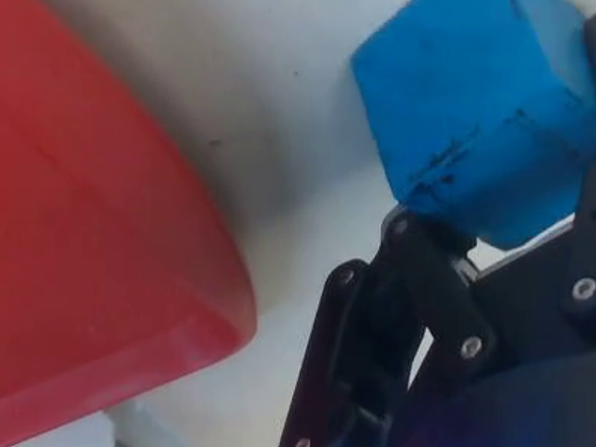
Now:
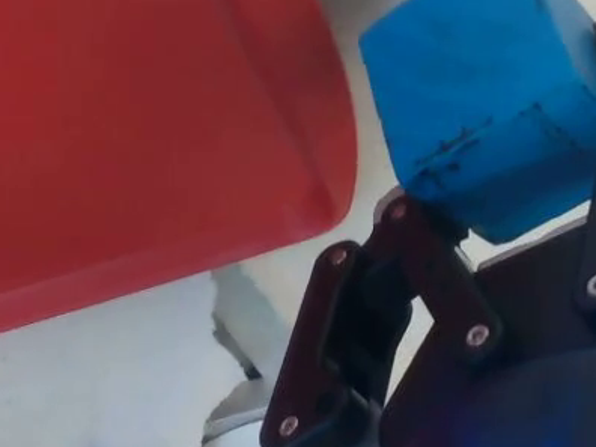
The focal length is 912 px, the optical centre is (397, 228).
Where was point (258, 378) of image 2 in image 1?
out of view
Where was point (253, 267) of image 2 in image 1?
[153, 403]
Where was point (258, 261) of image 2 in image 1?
[159, 395]
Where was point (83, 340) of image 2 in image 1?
out of view
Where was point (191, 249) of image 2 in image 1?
[67, 393]
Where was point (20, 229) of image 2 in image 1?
out of view
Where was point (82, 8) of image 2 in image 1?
out of view
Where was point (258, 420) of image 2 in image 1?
out of view
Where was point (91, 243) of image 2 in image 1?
out of view
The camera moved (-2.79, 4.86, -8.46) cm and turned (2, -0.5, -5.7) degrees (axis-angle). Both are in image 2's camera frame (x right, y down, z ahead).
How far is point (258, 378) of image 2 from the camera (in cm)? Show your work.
In image 1: out of view, so can't triangulate
Depth: about 53.1 cm
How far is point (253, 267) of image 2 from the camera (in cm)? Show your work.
In image 1: (153, 403)
Lens distortion: small
Corrected for the turn = (153, 403) rotated by (-2, 0.5, 5.7) degrees = (142, 411)
Parallax in y = 411 - 267 = 144 px
Pixels from centre = 411 - 228 = 183 px
Depth = (focal length * move down - pixels from centre * move ahead) / parallax = (912 * 4.86 - 183 * (-8.46)) / 144 = (4432.32 - (-1548.18)) / 144 = 5980.5 / 144 = 41.5 cm
